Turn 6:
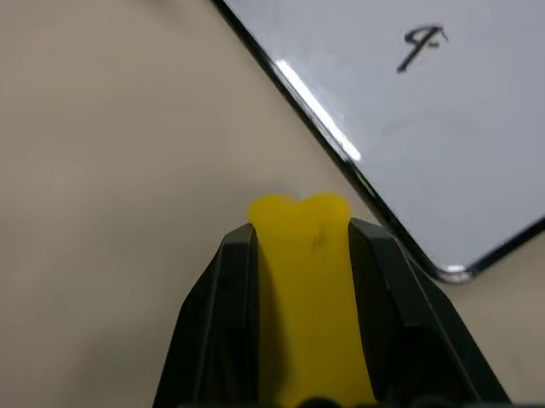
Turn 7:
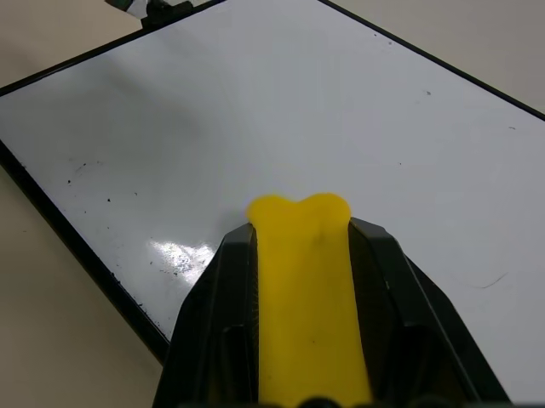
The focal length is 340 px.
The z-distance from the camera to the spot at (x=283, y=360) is 79 mm.
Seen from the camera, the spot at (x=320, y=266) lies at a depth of 91 mm.
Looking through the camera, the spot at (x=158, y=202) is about 113 mm away.
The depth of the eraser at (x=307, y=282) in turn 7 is 89 mm.
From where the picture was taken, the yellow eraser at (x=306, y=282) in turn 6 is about 87 mm away.
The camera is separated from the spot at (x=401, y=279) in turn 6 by 67 mm.
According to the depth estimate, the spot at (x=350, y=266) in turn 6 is 89 mm from the camera.
